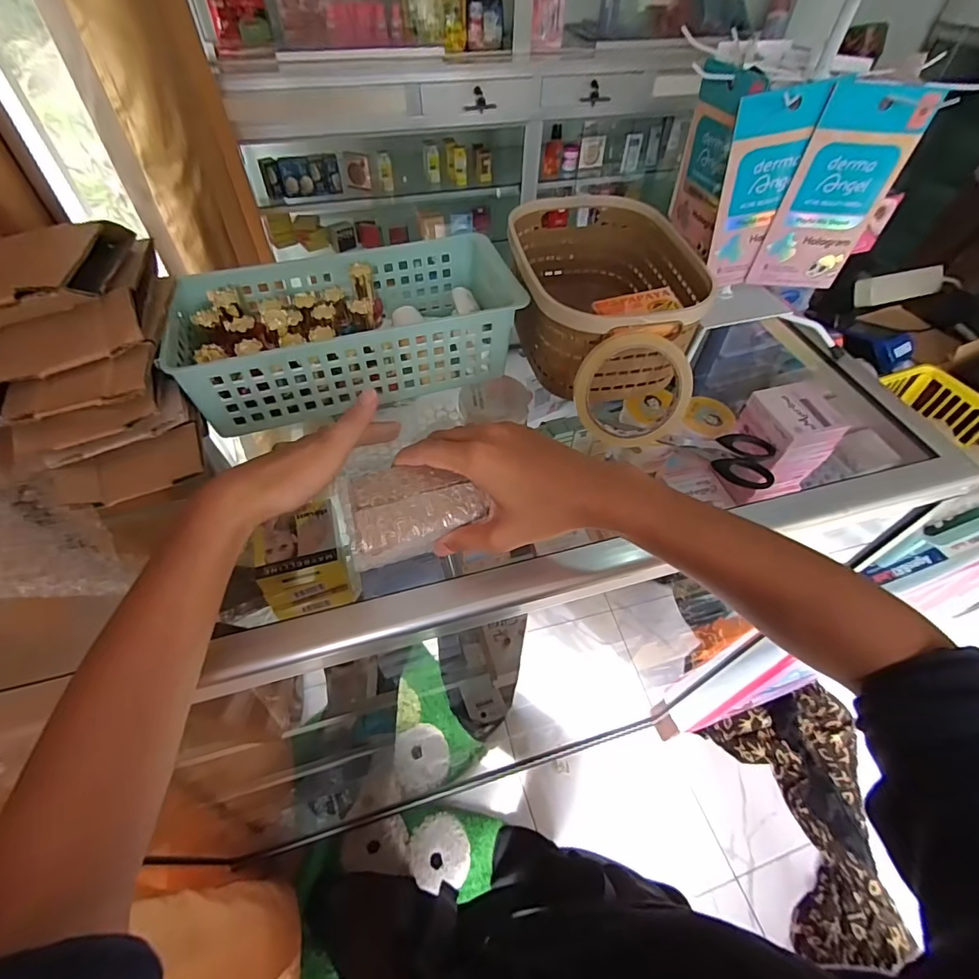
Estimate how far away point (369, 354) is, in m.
0.425
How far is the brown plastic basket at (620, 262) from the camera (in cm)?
48.0
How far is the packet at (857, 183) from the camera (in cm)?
39.1
